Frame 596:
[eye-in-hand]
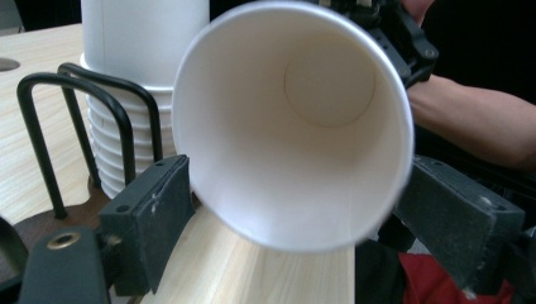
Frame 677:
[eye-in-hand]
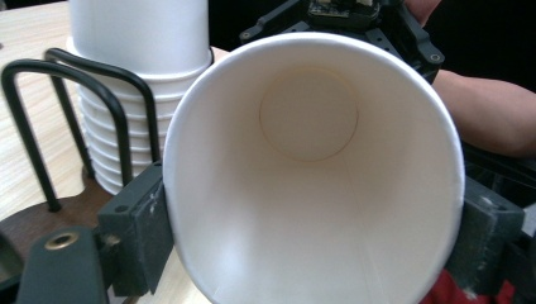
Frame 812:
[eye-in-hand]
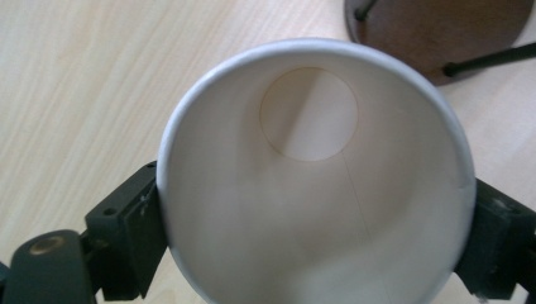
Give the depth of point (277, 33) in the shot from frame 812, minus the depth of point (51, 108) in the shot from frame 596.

-5.7 inches

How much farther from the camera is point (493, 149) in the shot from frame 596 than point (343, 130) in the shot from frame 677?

6.2 inches

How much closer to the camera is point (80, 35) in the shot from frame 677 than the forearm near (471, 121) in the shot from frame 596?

5.9 inches

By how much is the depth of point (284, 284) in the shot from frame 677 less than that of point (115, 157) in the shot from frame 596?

4.2 inches

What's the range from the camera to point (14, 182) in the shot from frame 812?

8.8 inches

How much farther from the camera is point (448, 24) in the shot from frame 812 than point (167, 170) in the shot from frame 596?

3.0 inches

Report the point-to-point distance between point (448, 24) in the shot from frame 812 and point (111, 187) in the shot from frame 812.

10.2 inches

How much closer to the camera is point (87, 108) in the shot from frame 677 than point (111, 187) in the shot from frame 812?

1.3 inches

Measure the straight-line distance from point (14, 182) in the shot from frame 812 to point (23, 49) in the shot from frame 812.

4.2 inches

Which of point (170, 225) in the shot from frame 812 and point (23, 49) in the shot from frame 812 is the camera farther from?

Point (23, 49) in the shot from frame 812

